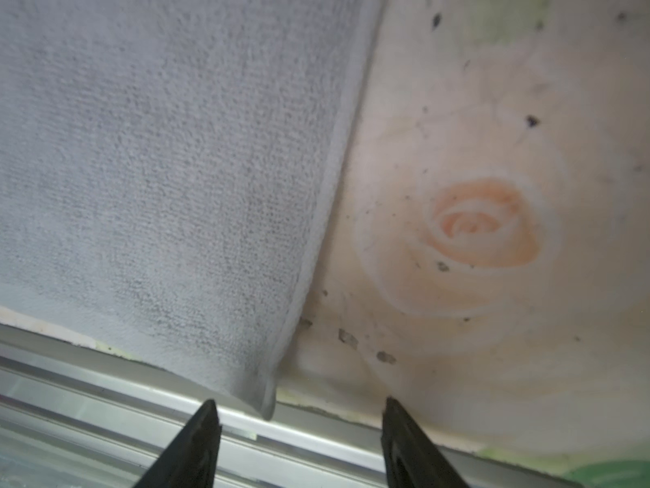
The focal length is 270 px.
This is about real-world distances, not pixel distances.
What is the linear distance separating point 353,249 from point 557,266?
0.057 meters

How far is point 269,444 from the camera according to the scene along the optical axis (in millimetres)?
122

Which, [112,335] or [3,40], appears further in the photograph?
[112,335]

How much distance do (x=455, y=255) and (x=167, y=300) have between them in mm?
105

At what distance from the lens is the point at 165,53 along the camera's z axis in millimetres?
76

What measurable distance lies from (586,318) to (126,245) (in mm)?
153

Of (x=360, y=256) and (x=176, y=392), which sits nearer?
(x=360, y=256)

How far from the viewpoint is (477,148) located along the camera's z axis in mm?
77

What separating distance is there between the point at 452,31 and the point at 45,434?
26.1 centimetres

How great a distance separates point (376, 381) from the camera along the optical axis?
0.103 m

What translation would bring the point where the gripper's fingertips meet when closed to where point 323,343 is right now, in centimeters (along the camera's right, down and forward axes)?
(0.9, -2.0, 0.9)

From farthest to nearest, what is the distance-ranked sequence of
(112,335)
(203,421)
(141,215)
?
(112,335)
(141,215)
(203,421)

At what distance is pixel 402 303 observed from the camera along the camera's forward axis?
0.092m

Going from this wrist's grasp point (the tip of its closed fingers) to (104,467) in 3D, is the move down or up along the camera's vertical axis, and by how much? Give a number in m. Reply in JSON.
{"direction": "down", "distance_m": 0.069}

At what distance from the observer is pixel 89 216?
0.095 meters

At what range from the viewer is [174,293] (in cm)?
10.2

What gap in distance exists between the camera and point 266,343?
10.4cm

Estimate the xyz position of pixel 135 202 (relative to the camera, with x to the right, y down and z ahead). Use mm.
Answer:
(-67, -14, 91)

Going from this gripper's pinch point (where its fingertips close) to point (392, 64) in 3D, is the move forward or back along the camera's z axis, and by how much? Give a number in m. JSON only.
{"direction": "back", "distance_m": 0.018}

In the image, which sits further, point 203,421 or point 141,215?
point 141,215

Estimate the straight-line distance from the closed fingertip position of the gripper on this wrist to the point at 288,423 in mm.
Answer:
31

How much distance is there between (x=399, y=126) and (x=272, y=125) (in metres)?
0.035

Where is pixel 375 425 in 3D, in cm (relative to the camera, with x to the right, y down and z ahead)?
(2.0, 6.9, 11.0)

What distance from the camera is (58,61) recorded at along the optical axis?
80 millimetres

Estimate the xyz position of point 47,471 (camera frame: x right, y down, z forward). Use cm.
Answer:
(-18.1, 13.8, 15.4)

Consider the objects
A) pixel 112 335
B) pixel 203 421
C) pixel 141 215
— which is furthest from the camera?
pixel 112 335

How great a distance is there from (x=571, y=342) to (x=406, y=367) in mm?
49
